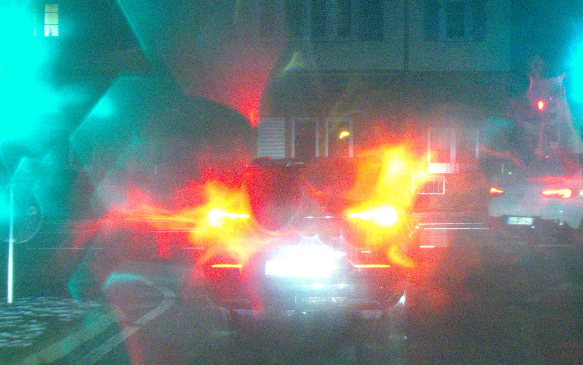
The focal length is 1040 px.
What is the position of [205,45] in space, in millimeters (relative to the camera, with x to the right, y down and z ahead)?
(-2498, -3909, 30757)

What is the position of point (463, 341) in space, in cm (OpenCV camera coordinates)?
(153, 142, 918)

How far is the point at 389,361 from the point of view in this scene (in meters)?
8.23

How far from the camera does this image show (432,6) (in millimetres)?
30326

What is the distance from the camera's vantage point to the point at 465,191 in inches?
1085

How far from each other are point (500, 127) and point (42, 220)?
21.7 meters

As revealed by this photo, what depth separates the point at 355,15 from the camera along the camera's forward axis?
117ft

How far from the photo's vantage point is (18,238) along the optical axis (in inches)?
409

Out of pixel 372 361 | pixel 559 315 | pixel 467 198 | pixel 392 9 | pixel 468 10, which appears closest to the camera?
pixel 372 361

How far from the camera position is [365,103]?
3038cm

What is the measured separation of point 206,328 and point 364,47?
885 inches

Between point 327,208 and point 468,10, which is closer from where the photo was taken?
point 327,208

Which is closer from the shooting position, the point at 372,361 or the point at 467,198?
the point at 372,361

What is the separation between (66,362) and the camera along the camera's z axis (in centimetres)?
804

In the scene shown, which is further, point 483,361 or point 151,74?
point 151,74

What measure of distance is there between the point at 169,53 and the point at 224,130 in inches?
111

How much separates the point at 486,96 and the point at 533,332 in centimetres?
2141

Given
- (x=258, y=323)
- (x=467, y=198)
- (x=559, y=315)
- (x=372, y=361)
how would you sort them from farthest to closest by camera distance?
(x=467, y=198) > (x=559, y=315) > (x=258, y=323) > (x=372, y=361)

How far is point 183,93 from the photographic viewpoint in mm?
30935

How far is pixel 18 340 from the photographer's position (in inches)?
331

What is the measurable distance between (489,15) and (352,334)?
23.4 metres

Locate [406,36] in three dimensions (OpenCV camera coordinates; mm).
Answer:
(3383, -4089, 30204)

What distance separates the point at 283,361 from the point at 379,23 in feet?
74.9
